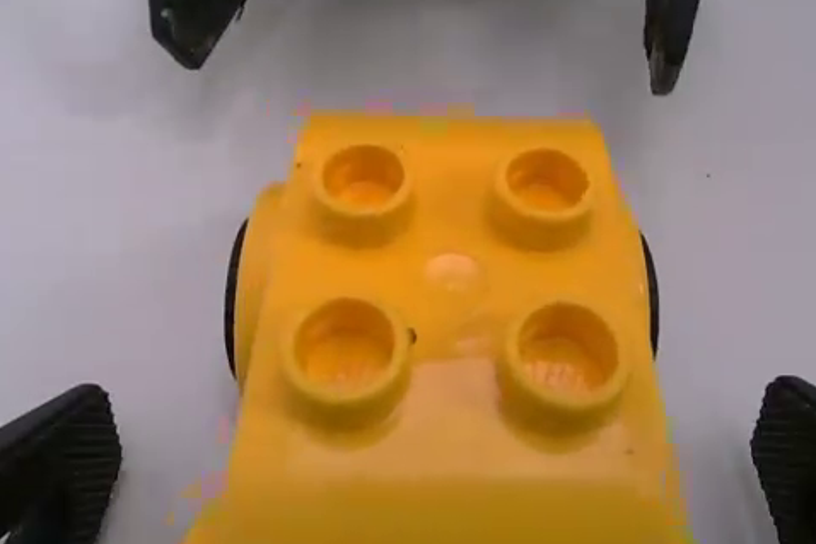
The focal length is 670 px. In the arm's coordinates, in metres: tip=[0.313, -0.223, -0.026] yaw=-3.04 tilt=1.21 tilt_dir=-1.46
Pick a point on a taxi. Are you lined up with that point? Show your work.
Taxi: at (446, 273)
Spot straight below the gripper: (437, 418)
Offset right in the image ~ 0.002 m
Offset up in the image ~ 0.005 m
Image right, in the arm's axes = (cos(yaw), sin(yaw)) = (cos(-3.04), sin(-3.04)) = (-0.995, -0.101)
Image up, in the arm's axes = (-sin(yaw), cos(yaw)) = (0.101, -0.995)
Move = offset right * image right + offset up * image up = 0.002 * (-0.995, -0.101) + 0.005 * (0.101, -0.995) = (-0.001, -0.005) m
Goal = tip + move = (0.313, -0.223) + (-0.001, -0.005) = (0.312, -0.228) m
Distance to move = sqrt((-0.001)**2 + (-0.005)**2) = 0.005 m
Lined up (within 0.02 m)? 0.005 < 0.02, so yes
